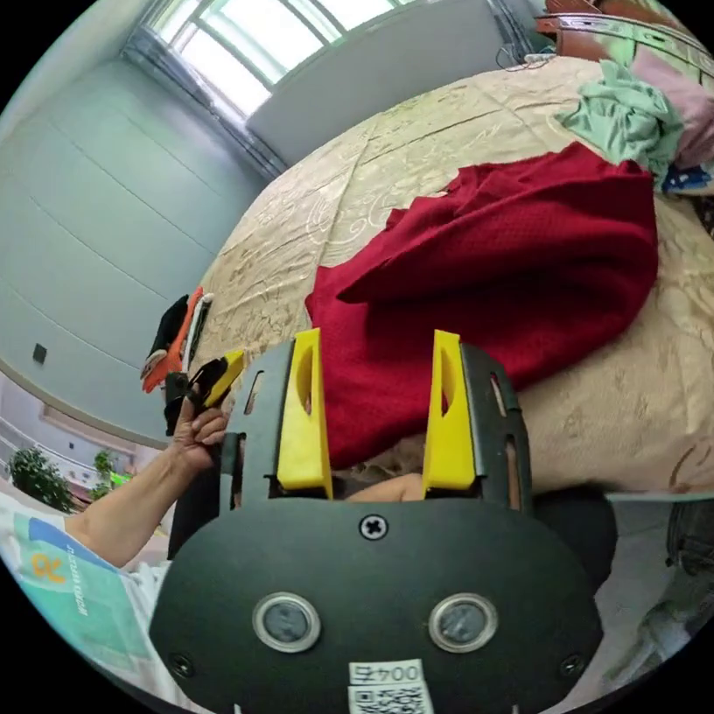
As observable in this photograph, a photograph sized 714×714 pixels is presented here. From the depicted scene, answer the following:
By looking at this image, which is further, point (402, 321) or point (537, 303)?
point (402, 321)

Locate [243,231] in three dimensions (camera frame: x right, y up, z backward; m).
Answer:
(-0.636, 0.673, -1.159)

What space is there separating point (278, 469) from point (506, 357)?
21.5cm

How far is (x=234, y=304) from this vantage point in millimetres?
729

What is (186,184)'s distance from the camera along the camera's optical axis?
4.873 feet

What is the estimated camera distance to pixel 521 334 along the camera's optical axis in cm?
20.0

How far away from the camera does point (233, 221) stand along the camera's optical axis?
1.905m

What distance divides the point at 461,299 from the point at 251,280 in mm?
685

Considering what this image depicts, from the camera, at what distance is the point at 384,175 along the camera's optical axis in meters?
0.541

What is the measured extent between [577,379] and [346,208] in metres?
0.622

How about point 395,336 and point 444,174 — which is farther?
point 444,174

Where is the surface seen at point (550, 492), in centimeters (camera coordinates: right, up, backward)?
(18.3, -13.6, -16.8)

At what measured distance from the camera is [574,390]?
164 millimetres

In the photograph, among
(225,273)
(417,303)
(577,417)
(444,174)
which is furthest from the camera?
(225,273)

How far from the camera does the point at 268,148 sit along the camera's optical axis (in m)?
1.780

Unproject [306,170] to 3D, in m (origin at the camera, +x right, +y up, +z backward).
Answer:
(-0.298, 1.006, -1.084)

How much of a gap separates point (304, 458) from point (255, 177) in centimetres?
293.0

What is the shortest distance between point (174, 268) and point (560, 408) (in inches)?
86.80

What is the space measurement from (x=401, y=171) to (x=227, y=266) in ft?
2.894

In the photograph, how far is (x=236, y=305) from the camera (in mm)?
713

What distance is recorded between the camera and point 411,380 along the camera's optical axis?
9.97 inches

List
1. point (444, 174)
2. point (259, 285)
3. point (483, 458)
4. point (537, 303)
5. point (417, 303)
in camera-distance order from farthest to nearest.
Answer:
point (259, 285) → point (444, 174) → point (417, 303) → point (537, 303) → point (483, 458)

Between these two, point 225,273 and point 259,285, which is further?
point 225,273
